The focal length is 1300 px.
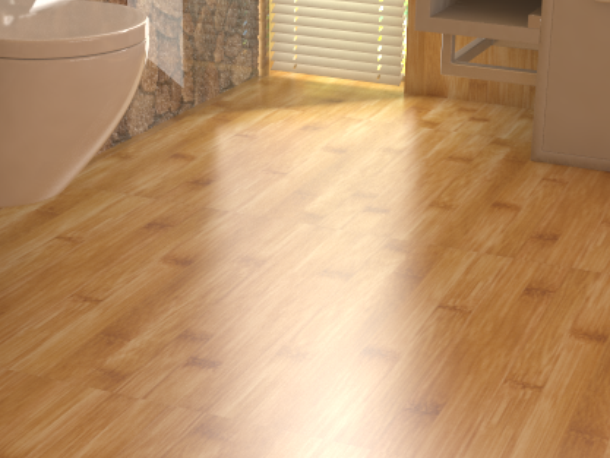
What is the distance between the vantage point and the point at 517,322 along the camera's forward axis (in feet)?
7.76

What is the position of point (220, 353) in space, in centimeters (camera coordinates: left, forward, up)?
(14, 224, -21)

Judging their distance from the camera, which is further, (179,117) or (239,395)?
(179,117)

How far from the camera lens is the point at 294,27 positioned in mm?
3990

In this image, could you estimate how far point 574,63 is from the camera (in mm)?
3155

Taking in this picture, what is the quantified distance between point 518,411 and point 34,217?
4.11 ft

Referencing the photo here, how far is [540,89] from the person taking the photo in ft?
10.5

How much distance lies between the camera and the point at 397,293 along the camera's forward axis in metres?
2.48

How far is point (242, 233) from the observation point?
2.77m

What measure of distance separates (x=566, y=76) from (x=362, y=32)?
2.97 ft

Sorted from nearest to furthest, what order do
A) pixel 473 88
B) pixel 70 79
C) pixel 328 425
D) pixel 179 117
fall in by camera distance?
1. pixel 328 425
2. pixel 70 79
3. pixel 179 117
4. pixel 473 88

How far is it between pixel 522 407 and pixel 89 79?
905 millimetres

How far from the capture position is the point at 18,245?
2690 millimetres

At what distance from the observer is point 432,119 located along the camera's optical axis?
11.9 feet

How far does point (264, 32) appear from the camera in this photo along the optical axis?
3.98 metres

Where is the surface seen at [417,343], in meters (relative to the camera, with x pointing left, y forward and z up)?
(-0.20, 2.28, -0.20)

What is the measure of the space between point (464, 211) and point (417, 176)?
0.26 m

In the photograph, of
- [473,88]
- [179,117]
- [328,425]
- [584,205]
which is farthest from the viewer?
[473,88]

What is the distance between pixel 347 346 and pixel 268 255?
17.4 inches

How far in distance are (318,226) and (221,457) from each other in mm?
972

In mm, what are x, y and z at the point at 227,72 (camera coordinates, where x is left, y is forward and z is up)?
(225, 3794, 458)

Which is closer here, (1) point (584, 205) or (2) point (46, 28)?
(2) point (46, 28)

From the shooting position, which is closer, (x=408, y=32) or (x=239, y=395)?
(x=239, y=395)
